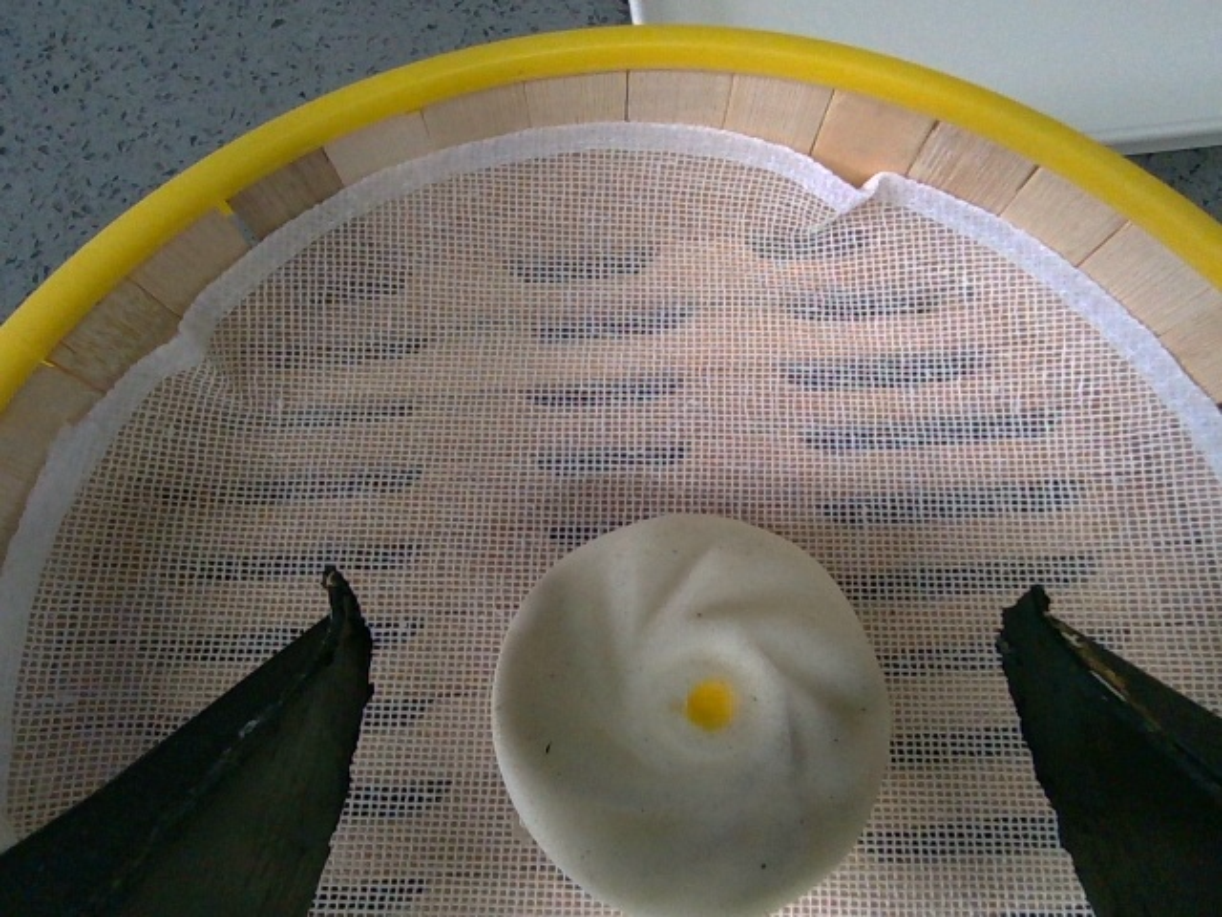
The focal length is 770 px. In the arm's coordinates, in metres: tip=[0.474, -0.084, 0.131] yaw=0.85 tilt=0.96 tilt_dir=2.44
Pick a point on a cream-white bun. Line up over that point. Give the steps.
Cream-white bun: pixel (694, 715)
Where the gripper would land: (676, 630)
Gap right in the image ≈ 0.001 m
Gap up in the image ≈ -0.012 m
Image right, in the arm's axes = (cos(yaw), sin(yaw)) = (cos(0.85), sin(0.85)) = (0.660, 0.751)
Image up, in the arm's axes = (-sin(yaw), cos(yaw)) = (-0.751, 0.660)
Move = gap right * image right + gap up * image up = 0.001 * (0.660, 0.751) + (-0.012) * (-0.751, 0.660) = (0.010, -0.007) m
New position = tip + move = (0.474, -0.084) + (0.010, -0.007) = (0.484, -0.091) m
Length of the move = sqrt(0.010^2 + (-0.007)^2) = 0.012 m
Lined up before the move (within 0.02 m)? 0.012 < 0.02, so yes
